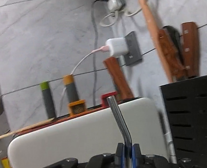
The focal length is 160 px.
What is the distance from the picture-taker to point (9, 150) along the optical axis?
27.6 cm

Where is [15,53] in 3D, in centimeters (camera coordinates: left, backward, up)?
(26.9, -45.0, 9.9)

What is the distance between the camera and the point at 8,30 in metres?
0.451

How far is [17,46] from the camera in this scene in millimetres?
455

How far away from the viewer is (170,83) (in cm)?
32.1

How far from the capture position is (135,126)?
395 mm

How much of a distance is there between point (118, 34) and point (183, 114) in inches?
14.19

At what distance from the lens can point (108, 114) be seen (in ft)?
1.228

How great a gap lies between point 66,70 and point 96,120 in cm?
21.2

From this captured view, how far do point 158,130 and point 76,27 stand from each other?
41.6cm

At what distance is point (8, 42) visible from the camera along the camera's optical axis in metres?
0.446

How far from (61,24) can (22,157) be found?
0.415 meters

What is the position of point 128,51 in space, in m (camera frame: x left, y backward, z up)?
(-0.074, -0.504, 0.102)

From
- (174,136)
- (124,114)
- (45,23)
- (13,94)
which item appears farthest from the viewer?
(45,23)

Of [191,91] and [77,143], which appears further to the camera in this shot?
[77,143]

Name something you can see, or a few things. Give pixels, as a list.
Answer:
- metal straw (119, 118)

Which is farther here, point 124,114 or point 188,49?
point 124,114

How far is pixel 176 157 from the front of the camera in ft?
1.089
